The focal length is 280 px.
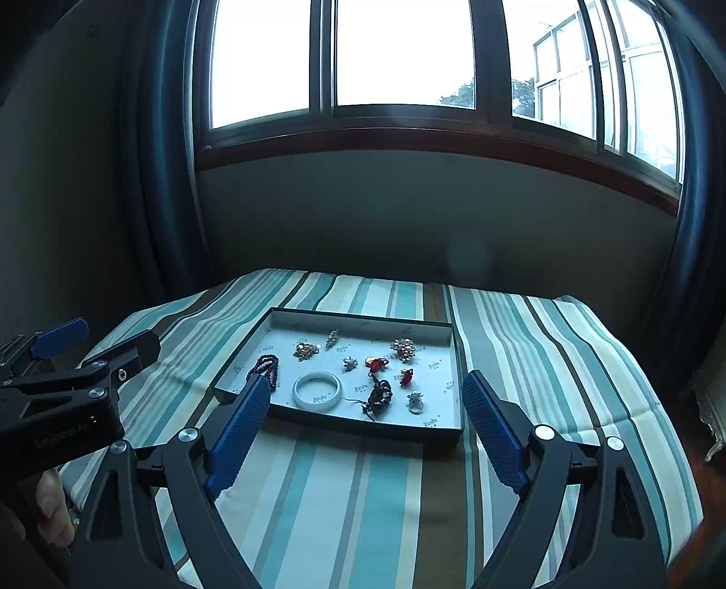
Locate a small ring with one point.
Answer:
[416,404]

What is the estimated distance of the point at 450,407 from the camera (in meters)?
0.341

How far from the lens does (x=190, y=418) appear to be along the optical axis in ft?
1.025

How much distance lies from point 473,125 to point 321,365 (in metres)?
0.831

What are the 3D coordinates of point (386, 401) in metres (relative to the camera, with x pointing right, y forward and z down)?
(0.026, 0.345, 0.126)

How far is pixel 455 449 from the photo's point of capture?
0.286 m

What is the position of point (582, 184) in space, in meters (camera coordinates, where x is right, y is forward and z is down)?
(0.706, 0.638, -0.391)

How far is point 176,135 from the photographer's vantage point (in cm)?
66.4

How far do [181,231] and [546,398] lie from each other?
1115 millimetres

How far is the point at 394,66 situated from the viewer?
70.5 cm

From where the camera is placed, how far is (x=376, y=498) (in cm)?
24.0

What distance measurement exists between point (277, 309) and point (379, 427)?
30.4 cm

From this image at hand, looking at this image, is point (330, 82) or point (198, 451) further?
point (330, 82)

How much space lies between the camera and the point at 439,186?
0.765 metres

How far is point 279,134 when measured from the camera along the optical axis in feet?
2.539

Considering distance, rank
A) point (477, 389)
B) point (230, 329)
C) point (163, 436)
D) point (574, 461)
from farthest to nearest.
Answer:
1. point (230, 329)
2. point (163, 436)
3. point (477, 389)
4. point (574, 461)

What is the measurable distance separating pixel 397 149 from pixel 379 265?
1.279 feet

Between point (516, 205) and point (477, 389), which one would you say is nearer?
point (477, 389)

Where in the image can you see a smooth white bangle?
[316,390]
